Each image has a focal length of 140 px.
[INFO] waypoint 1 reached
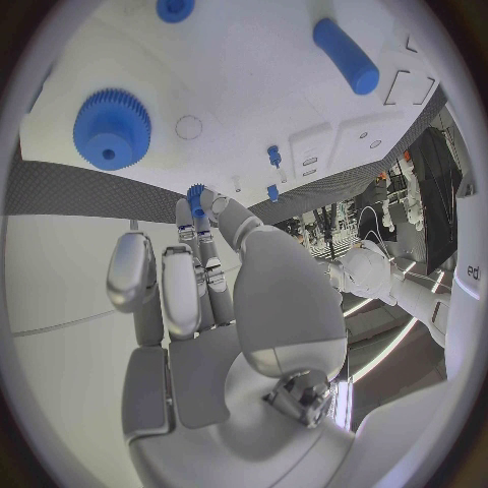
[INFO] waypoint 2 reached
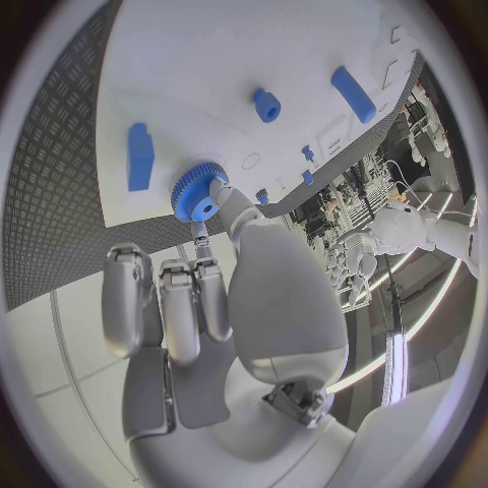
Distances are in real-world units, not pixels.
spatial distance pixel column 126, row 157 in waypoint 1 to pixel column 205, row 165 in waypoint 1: 10 centimeters
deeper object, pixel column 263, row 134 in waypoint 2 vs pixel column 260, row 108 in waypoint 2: Pixel column 263, row 134 in waypoint 2
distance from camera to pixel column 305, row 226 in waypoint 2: 180 centimeters
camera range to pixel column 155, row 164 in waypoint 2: 9 centimeters
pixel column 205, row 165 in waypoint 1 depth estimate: 16 centimeters
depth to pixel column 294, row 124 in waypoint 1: 12 centimeters
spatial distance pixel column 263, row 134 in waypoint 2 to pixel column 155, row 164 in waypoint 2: 10 centimeters
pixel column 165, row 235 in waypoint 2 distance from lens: 22 centimeters
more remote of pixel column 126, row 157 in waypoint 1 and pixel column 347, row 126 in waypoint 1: Pixel column 347, row 126 in waypoint 1
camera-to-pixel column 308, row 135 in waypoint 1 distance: 14 centimeters
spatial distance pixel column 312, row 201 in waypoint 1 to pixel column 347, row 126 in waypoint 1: 37 centimeters
